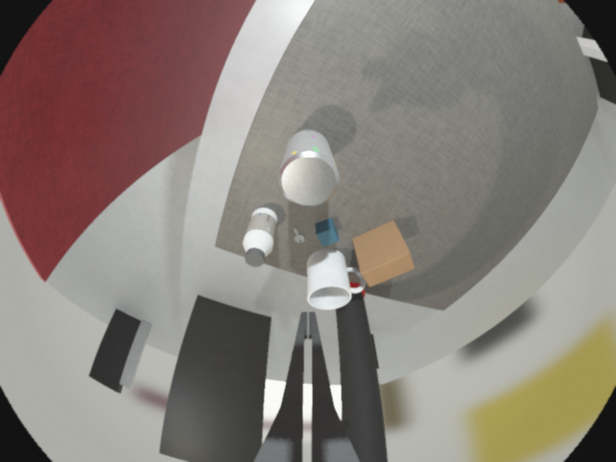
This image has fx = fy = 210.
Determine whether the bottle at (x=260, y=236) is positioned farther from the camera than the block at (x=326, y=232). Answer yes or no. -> No
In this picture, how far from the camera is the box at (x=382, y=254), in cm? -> 36.3 centimetres
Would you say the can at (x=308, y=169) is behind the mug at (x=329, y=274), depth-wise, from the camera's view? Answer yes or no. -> No
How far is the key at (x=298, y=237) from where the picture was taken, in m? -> 0.427 metres
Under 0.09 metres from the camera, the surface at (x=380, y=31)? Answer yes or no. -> No
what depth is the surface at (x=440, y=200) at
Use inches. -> 14.8 inches
